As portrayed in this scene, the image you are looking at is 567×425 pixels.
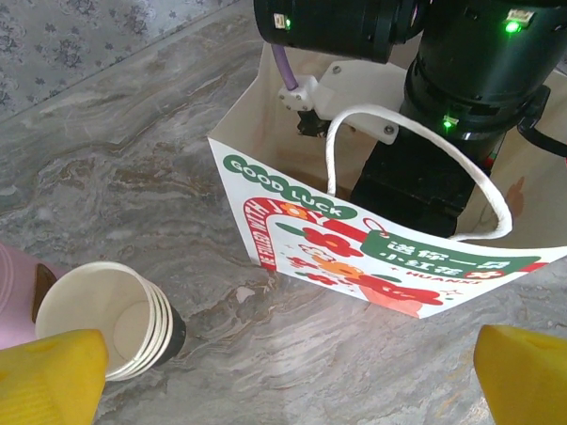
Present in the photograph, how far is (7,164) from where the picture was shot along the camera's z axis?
51.6 cm

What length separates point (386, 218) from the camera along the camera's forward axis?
22.6 cm

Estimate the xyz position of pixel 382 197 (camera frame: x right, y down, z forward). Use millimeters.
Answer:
(60, -9, 226)

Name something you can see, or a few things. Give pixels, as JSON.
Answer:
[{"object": "white cord handle", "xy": [427, 132]}]

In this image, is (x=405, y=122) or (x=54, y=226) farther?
(x=54, y=226)

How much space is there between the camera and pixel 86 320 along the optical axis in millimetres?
328

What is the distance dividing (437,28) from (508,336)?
4.88 inches

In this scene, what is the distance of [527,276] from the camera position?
44.3 centimetres

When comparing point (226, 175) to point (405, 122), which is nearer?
point (405, 122)

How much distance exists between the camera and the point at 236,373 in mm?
407

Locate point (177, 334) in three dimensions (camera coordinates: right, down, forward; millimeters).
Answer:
(-103, 119, 359)

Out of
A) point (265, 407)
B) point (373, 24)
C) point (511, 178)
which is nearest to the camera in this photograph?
point (373, 24)

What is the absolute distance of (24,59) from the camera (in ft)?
1.695

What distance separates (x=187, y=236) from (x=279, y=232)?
0.665 feet

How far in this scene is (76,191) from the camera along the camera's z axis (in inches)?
19.59

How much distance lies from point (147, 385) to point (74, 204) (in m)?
0.254

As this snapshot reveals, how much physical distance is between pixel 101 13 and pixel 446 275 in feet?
1.901

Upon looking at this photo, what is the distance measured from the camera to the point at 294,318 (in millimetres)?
430
